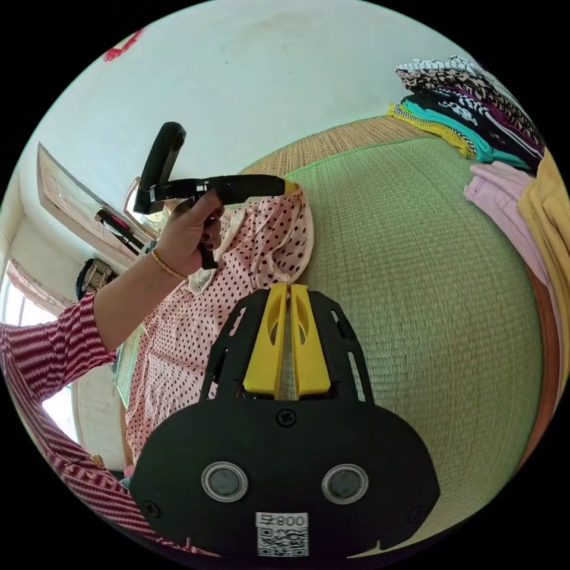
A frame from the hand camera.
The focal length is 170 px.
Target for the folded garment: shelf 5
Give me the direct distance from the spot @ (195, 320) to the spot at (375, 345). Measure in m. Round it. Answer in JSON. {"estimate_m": 0.34}
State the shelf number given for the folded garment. The folded garment should go on shelf 5.
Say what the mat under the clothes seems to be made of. Woven straw or reed-like fibre
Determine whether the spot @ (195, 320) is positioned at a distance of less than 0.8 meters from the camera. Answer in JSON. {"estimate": true}
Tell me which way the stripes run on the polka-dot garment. The polka-dot garment has no stripes; it is pink with dark dots.
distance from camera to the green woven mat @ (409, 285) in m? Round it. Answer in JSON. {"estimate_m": 0.17}
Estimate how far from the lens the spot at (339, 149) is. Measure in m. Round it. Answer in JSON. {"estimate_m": 0.36}
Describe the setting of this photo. It looks like a room in a home where clothes are being handled on a bed-like surface.
